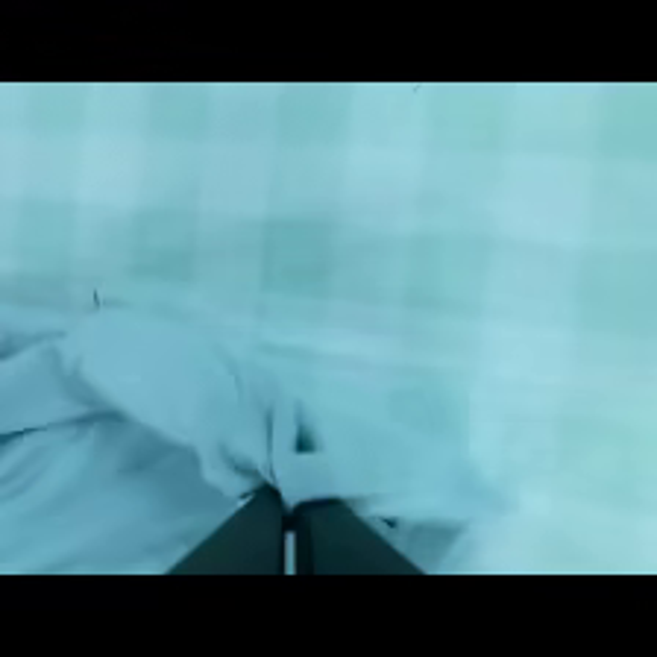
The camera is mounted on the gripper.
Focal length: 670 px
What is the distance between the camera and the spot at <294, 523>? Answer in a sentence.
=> The camera sees the spot at <294, 523> at a depth of 18.1 cm.
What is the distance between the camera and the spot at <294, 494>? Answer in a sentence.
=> The camera sees the spot at <294, 494> at a depth of 18.3 cm.
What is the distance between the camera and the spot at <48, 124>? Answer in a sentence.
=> The camera sees the spot at <48, 124> at a depth of 36.8 cm.
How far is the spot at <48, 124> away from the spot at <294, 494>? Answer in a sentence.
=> A straight line from the spot at <48, 124> to the spot at <294, 494> would be 28.2 cm long.
